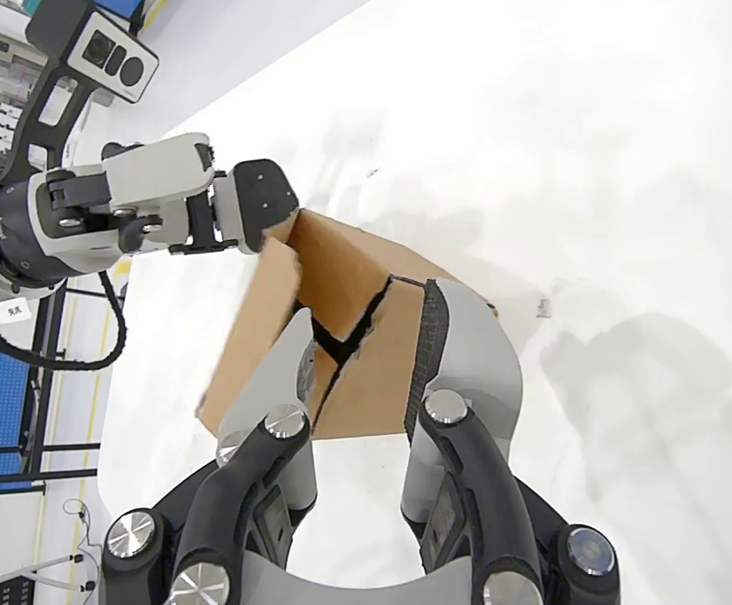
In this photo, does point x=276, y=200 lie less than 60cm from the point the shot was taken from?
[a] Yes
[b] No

[a]

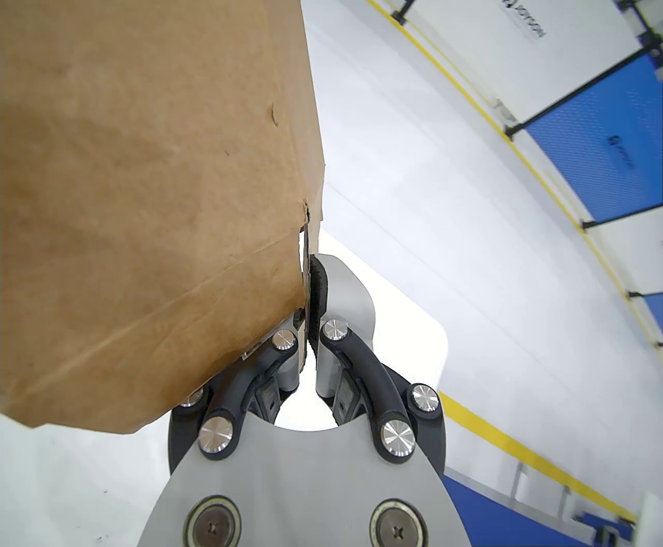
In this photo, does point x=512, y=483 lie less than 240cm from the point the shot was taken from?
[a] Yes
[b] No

[a]

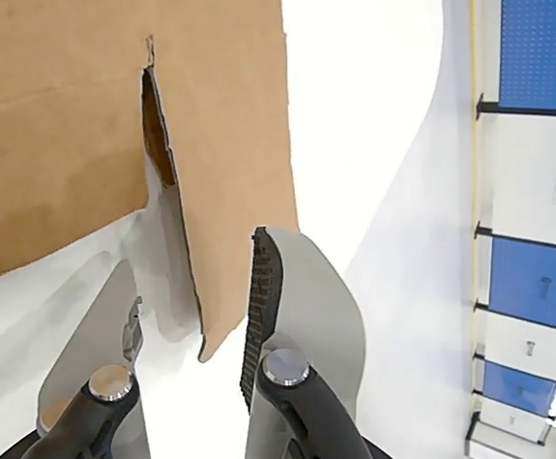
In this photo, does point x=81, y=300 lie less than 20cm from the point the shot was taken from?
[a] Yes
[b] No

[a]

